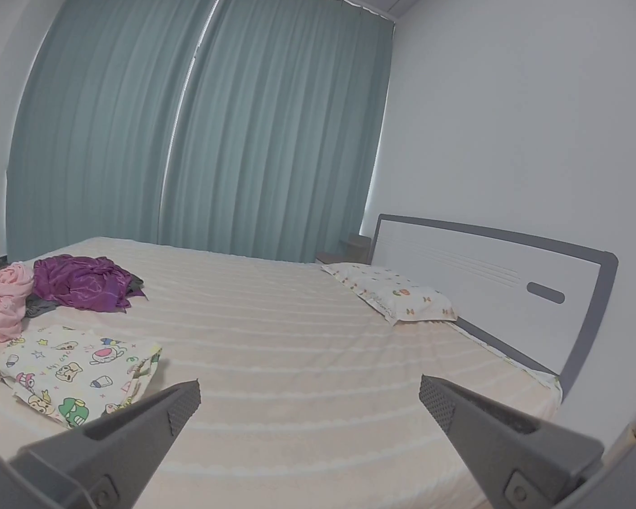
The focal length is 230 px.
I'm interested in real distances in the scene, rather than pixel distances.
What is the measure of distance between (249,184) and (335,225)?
787 millimetres

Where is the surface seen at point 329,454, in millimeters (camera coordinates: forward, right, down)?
(280, 21, 297)

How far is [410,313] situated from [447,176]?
0.816 metres

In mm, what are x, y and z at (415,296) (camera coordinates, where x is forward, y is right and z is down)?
(941, 412, 174)

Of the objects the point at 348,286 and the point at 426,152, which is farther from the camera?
the point at 426,152

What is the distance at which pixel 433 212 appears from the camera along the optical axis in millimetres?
1268

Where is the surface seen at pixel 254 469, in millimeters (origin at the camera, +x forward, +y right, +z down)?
(229, -80, 283)

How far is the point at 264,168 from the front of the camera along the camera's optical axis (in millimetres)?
1698

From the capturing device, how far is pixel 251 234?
177.4 cm

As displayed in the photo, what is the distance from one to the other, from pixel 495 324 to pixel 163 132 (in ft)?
7.488

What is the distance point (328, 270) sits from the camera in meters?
1.430

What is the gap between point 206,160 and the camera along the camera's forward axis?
5.125 feet

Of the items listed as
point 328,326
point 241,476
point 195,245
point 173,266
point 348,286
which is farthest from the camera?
point 195,245

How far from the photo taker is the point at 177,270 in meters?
0.930

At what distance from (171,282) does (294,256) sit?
1198 mm

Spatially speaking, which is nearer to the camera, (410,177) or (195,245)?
(410,177)

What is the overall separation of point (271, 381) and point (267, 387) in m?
0.022

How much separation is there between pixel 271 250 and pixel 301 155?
2.611 ft

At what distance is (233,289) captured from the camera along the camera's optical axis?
87.9 centimetres

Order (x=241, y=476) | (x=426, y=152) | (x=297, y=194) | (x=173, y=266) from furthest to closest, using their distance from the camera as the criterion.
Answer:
1. (x=297, y=194)
2. (x=426, y=152)
3. (x=173, y=266)
4. (x=241, y=476)

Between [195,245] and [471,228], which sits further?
[195,245]

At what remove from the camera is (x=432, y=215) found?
127.7 cm

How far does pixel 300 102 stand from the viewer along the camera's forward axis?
1666 millimetres
